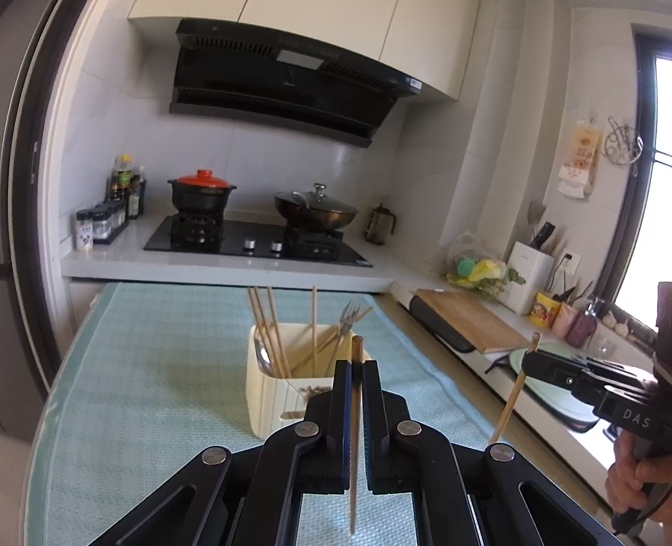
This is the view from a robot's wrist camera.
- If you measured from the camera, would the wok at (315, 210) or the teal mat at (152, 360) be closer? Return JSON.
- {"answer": "teal mat"}
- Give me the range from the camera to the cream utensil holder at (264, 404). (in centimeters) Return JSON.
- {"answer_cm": 33.8}
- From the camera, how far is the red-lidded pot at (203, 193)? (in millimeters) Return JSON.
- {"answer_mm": 866}
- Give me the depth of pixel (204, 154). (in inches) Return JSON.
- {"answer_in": 43.3}
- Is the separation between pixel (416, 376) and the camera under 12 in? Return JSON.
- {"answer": false}
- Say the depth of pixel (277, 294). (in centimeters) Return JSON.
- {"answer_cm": 79.5}
